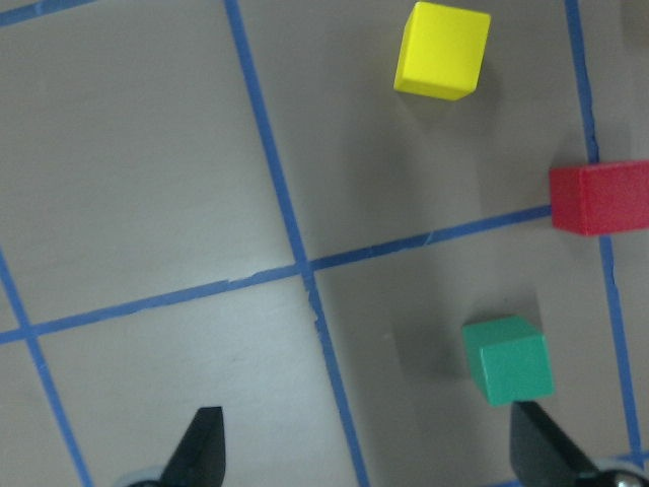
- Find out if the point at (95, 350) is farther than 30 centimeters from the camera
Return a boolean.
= true
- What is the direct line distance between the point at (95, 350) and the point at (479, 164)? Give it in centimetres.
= 34.8
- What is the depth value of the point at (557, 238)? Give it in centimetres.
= 37.7
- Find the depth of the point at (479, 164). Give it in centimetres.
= 36.7
